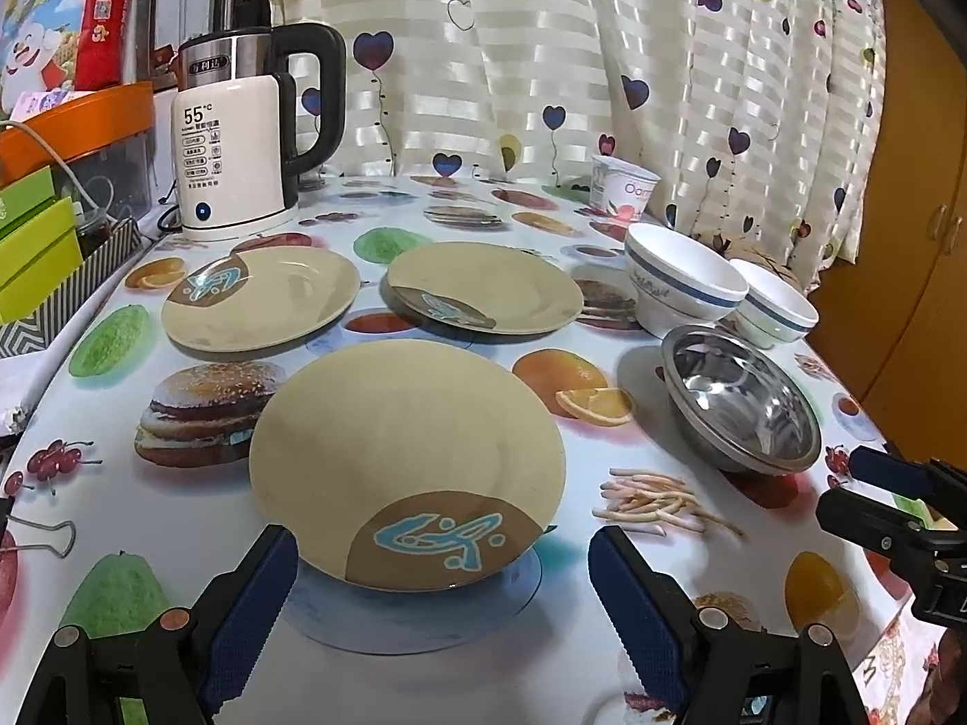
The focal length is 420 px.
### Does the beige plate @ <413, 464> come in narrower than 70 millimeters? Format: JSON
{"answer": false}

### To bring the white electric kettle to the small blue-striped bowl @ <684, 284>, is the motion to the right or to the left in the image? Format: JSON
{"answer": "right"}

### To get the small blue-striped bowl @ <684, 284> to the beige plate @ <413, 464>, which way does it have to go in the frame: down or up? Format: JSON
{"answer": "down"}

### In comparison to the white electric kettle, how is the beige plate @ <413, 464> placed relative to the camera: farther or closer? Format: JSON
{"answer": "closer"}

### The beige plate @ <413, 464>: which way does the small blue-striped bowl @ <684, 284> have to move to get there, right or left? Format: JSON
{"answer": "left"}

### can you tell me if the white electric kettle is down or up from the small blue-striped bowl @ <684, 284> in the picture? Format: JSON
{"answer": "up"}

